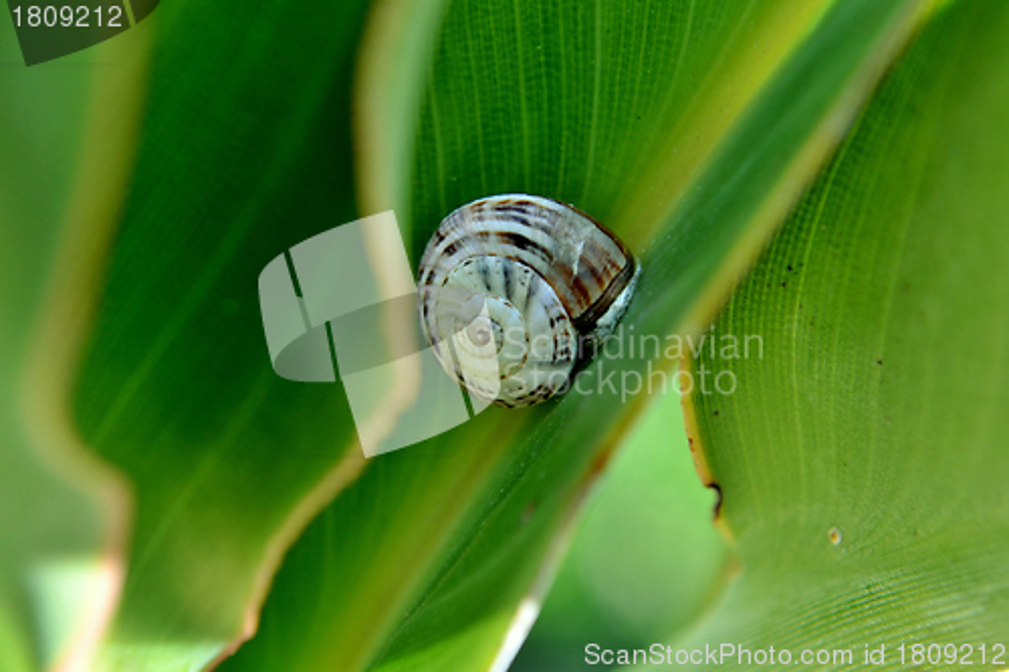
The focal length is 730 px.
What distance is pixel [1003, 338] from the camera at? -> 3.1 centimeters
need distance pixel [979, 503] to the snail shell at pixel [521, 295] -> 3.0 centimeters
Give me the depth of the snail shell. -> 5.2 centimeters
